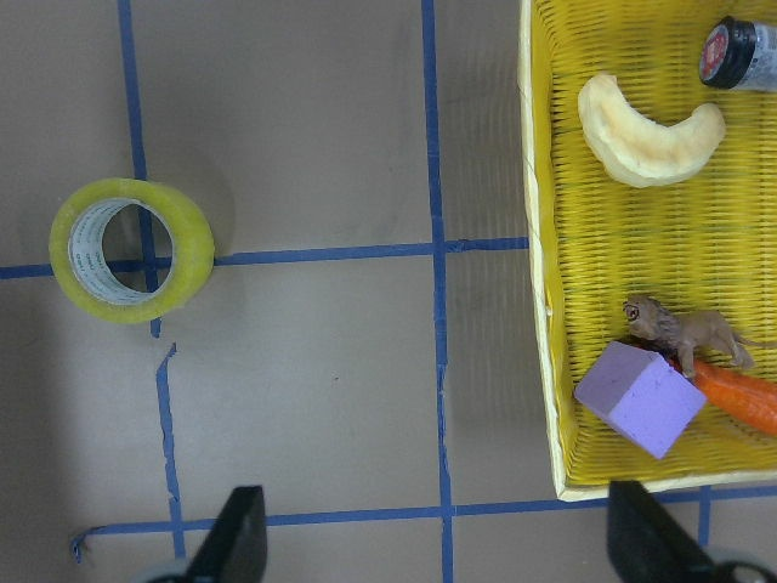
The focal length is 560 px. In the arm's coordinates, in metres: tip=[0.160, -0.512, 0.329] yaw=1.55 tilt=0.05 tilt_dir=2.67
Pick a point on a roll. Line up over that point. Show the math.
Roll: at (92, 288)
Going straight down, the gripper lands at: (400, 337)
Offset right in the image ≈ -0.237 m
Offset up in the image ≈ 0.050 m
Image right, in the arm's axes = (cos(yaw), sin(yaw)) = (cos(1.55), sin(1.55)) = (0.021, 1.000)
Image up, in the arm's axes = (-sin(yaw), cos(yaw)) = (-1.000, 0.021)
Move = offset right × image right + offset up × image up = -0.237 × (0.021, 1.000) + 0.050 × (-1.000, 0.021) = (-0.055, -0.236) m
New position = tip + move = (0.160, -0.512) + (-0.055, -0.236) = (0.105, -0.748) m
Distance to move = √((-0.055)² + (-0.236)²) = 0.242 m
Lined up before the move (within 0.02 m)? 0.242 ≥ 0.02, so no
